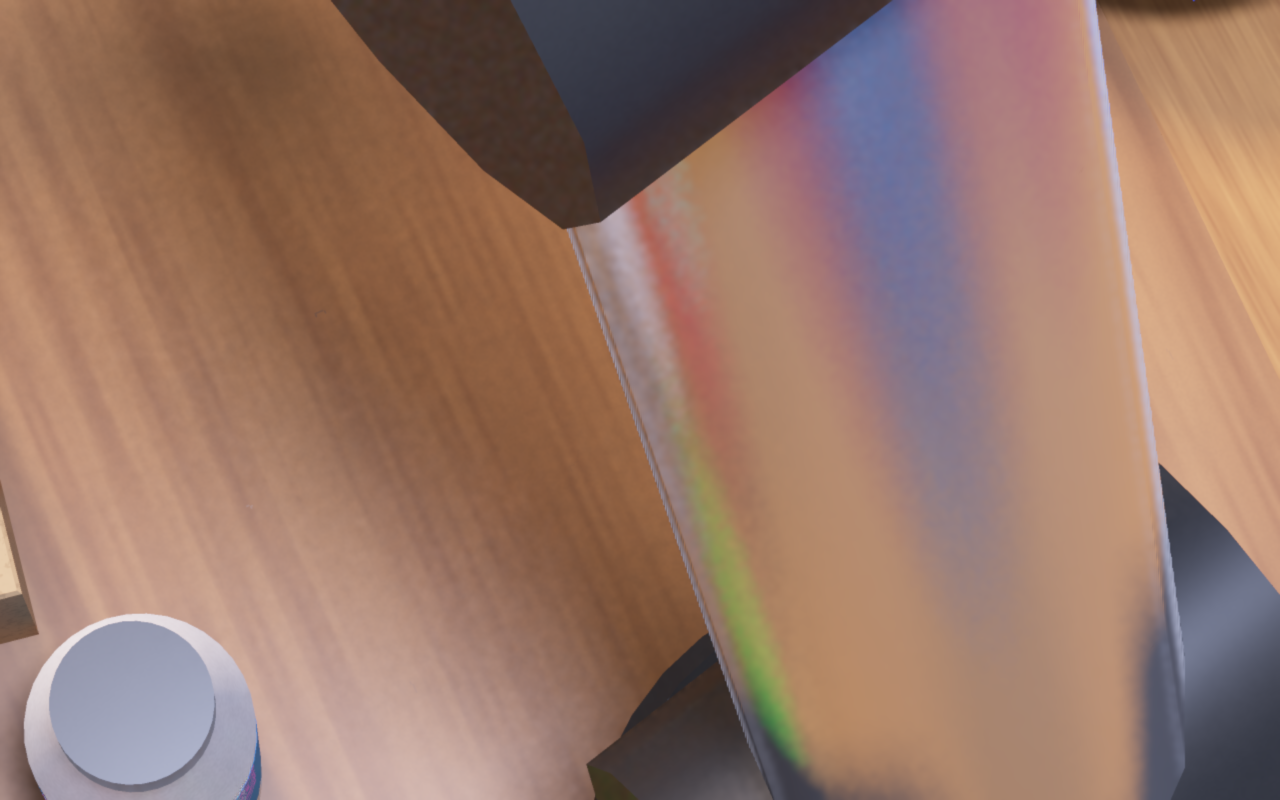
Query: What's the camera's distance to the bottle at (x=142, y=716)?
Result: About 0.887 m.
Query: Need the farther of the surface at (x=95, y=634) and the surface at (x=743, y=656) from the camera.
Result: The surface at (x=95, y=634).
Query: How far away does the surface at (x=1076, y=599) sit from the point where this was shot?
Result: About 0.700 m.
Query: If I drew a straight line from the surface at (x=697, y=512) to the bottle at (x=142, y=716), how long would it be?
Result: About 0.235 m.
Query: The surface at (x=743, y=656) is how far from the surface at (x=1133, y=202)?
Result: About 0.344 m.
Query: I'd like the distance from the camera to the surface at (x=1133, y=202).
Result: About 1.046 m.
